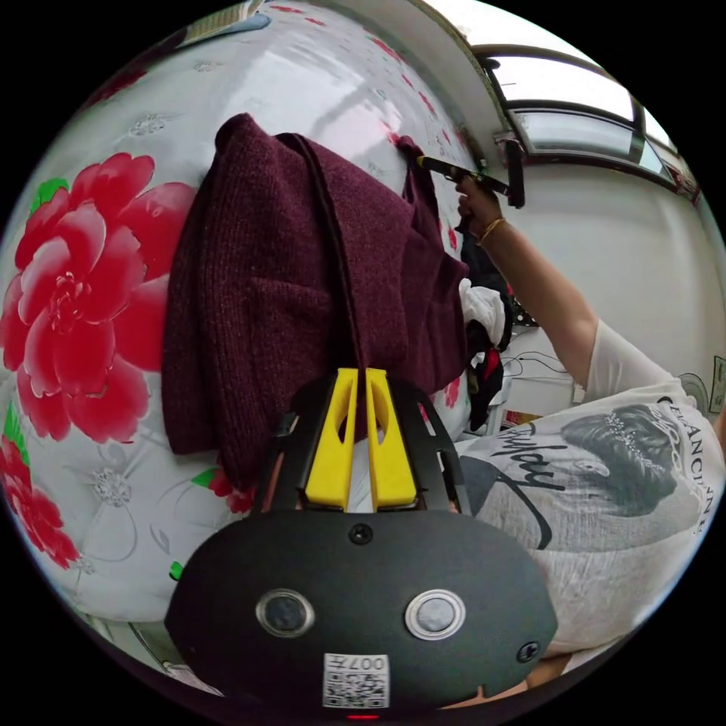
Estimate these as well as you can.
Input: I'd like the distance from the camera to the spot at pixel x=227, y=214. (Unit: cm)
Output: 10 cm, roughly.
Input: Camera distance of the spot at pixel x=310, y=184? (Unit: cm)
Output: Approximately 15 cm.
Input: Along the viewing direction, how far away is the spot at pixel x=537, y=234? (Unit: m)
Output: It's roughly 1.21 m from the lens.
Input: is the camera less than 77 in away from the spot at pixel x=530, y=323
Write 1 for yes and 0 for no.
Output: 1
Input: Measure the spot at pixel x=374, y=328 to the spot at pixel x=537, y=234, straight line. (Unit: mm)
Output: Best guess: 2058 mm.
